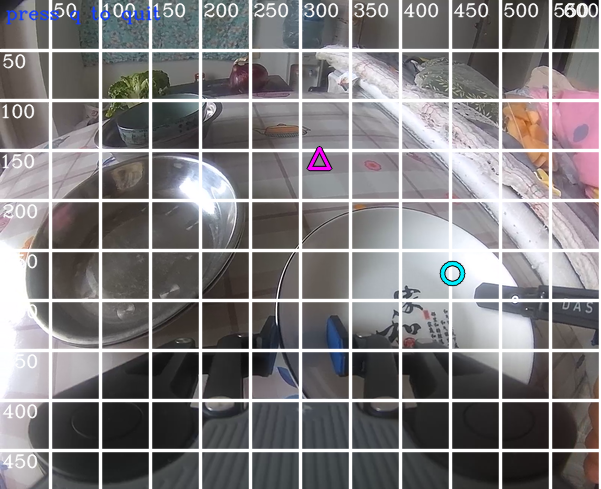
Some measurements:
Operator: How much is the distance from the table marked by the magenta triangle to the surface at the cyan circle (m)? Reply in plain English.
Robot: The table marked by the magenta triangle and the surface at the cyan circle sit about 0.206m from each other.
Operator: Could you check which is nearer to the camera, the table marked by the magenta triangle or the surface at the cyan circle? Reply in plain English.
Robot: Measured from the camera, the closer of the table marked by the magenta triangle and the surface at the cyan circle is the surface at the cyan circle.
